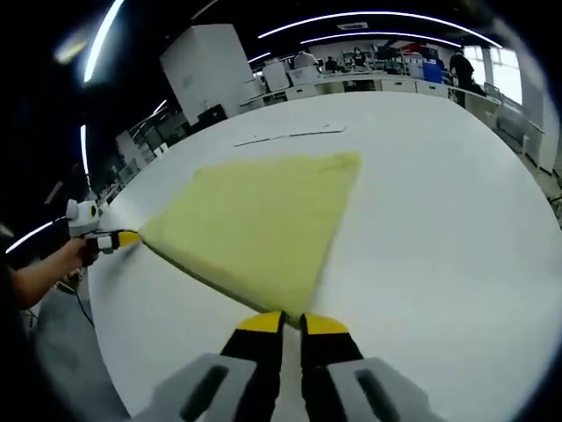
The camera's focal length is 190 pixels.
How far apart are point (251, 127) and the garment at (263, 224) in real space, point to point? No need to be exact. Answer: Estimated: 55 cm.
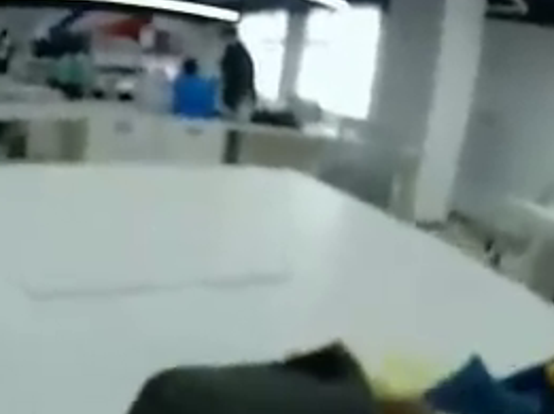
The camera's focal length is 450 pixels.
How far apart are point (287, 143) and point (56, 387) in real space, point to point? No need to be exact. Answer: Estimated: 321 cm.
